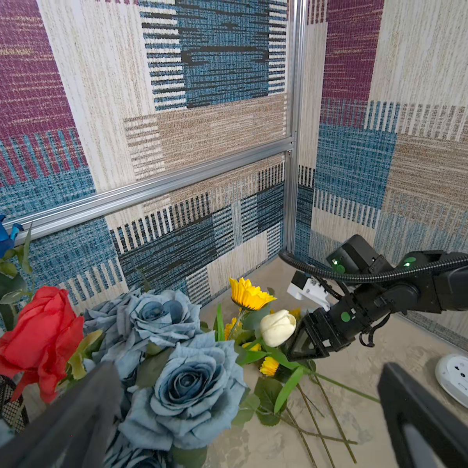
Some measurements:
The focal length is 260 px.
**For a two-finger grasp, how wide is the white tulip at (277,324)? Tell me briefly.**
Somewhere near 4.4 cm.

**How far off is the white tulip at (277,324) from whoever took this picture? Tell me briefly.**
Somewhere near 31.3 cm.

